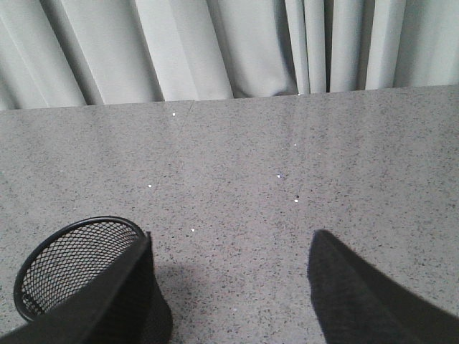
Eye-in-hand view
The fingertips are 187 millimeters off the table.
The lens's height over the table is 283 millimeters.
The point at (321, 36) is 86 millimeters above the table.
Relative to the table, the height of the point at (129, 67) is 64 millimeters.
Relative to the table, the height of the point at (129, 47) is 97 millimeters.
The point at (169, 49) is 91 millimeters above the table.
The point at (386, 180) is 0 millimeters above the table.
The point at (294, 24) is 112 millimeters above the table.
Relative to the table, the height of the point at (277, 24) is 112 millimeters.
